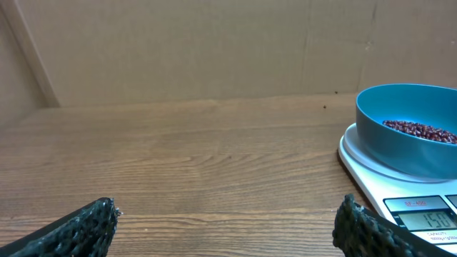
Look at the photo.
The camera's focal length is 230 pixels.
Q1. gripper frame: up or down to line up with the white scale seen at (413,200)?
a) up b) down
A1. b)

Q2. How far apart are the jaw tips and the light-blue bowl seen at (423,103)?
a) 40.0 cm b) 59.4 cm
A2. a)

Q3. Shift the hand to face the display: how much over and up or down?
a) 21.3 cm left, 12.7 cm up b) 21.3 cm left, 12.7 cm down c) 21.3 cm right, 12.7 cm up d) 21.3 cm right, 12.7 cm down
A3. d)

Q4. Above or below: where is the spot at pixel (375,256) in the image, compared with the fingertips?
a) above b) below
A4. b)

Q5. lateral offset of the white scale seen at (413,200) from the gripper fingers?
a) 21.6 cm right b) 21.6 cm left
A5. a)

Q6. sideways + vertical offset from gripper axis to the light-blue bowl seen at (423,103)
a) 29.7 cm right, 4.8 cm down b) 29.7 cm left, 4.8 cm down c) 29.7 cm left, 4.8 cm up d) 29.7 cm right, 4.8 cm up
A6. a)

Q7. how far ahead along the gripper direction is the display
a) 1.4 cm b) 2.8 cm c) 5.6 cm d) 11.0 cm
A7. d)

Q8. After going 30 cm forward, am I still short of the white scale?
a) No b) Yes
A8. a)

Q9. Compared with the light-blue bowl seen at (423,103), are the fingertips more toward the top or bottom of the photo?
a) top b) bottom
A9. b)

